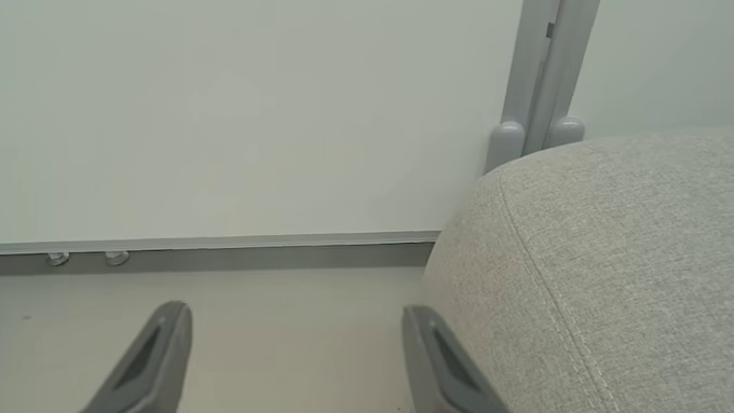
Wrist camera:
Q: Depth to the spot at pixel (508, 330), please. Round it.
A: 0.30 metres, roughly.
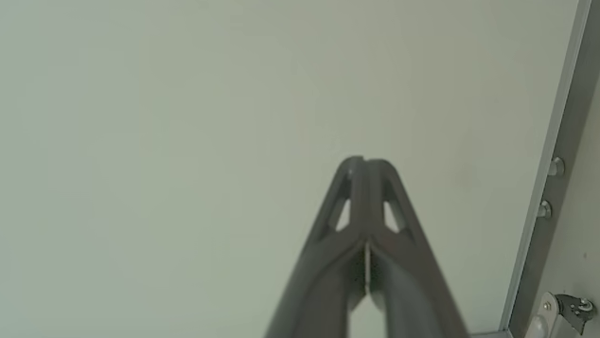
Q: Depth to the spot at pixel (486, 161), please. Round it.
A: 0.75 metres, roughly.
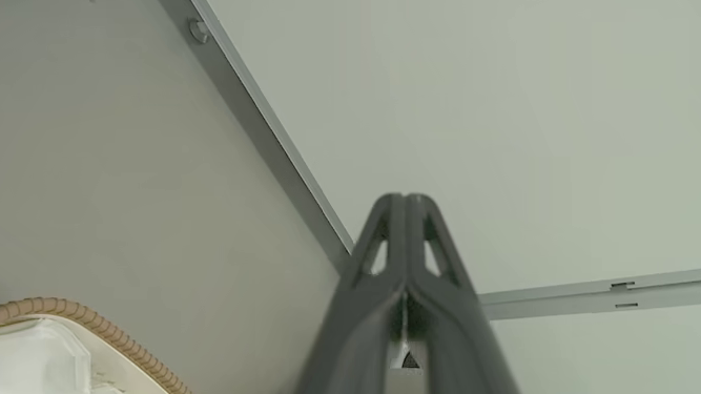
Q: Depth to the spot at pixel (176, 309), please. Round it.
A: 0.62 metres, roughly.
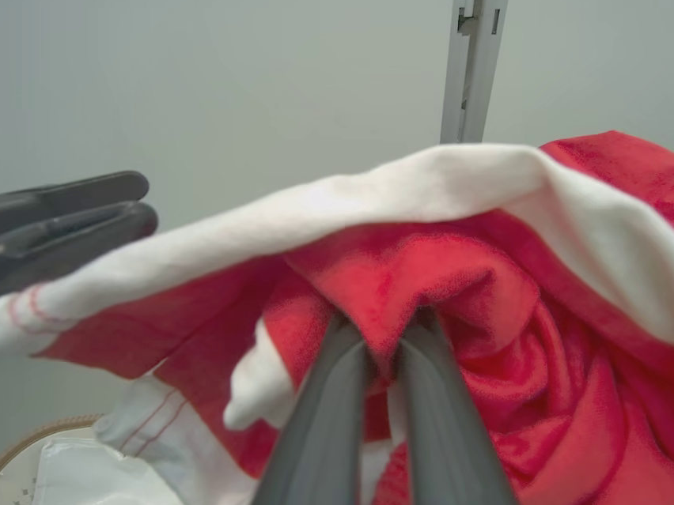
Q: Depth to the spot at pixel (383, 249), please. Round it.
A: 0.09 metres, roughly.
